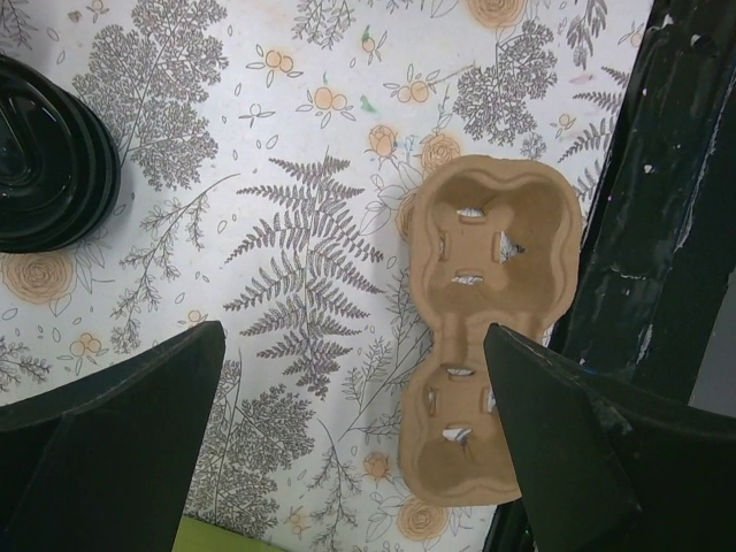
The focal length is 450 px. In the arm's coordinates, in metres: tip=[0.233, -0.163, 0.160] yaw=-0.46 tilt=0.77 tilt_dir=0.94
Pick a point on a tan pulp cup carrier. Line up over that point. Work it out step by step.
Tan pulp cup carrier: at (481, 201)
Spot straight below the gripper: (321, 281)
Gap right in the picture ≈ 0.099 m
Gap up in the picture ≈ 0.051 m
Picture right, in the arm's axes = (cos(yaw), sin(yaw)) = (cos(-0.46), sin(-0.46)) = (0.896, -0.444)
Picture up, in the arm's axes = (-sin(yaw), cos(yaw)) = (0.444, 0.896)
Move = gap right × picture right + gap up × picture up = 0.099 × (0.896, -0.444) + 0.051 × (0.444, 0.896) = (0.111, 0.002) m
Target = tip + move = (0.233, -0.163) + (0.111, 0.002) = (0.344, -0.161) m
Distance to move = √(0.111² + 0.002²) = 0.111 m
Lined up before the move (within 0.02 m)? 0.111 ≥ 0.02, so no
